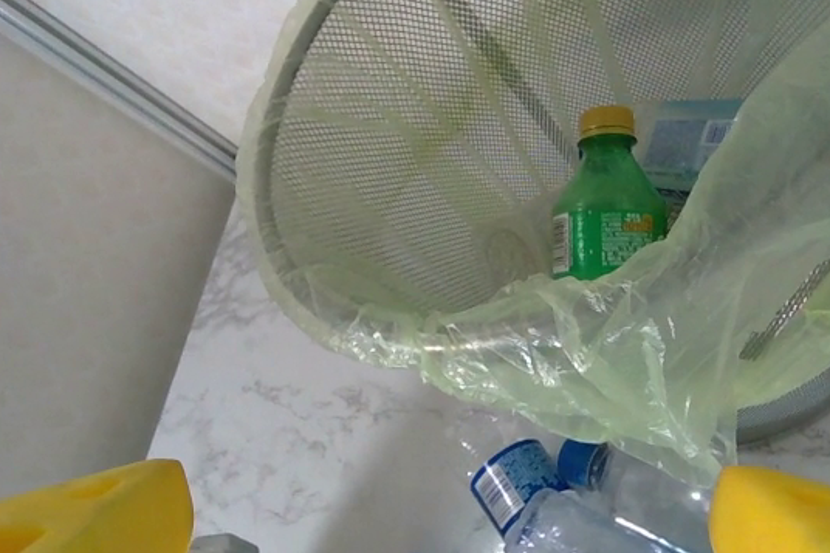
If the camera fired its flash, would the loose liner catch more of that light than the green bottle near (610, 212)? Format: JSON

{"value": "yes"}

Does the left half of the photo contain more or less of the loose liner than the right half? Format: JSON

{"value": "less"}

Which direction, right or left, in the camera's frame, would you tell someone to slide the gripper so it sits level with the loose liner side to side? Format: JSON

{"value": "right"}

